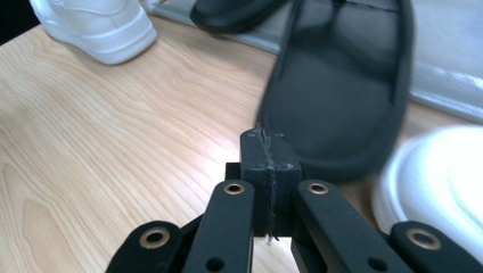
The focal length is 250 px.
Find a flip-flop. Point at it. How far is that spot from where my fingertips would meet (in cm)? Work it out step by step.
Where the fingertips would meet: pixel (260, 150), depth ~ 11.2 cm
Flip-flop: pixel (226, 16), depth ~ 26.2 cm
Forward = object depth - fingertip depth = 26.2 - 11.2 = 15.0 cm
Right of the fingertips ~ -2.4 cm
Down from the fingertips ~ -13.4 cm
Straight-line distance = sqrt(forward**2 + right**2 + down**2) = sqrt(15.0**2 + (-2.4)**2 + (-13.4)**2) = 20.3 cm
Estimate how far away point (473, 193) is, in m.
0.104
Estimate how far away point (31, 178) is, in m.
0.223
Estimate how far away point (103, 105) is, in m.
0.265
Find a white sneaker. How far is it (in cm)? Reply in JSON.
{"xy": [105, 25], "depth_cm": 26.5}
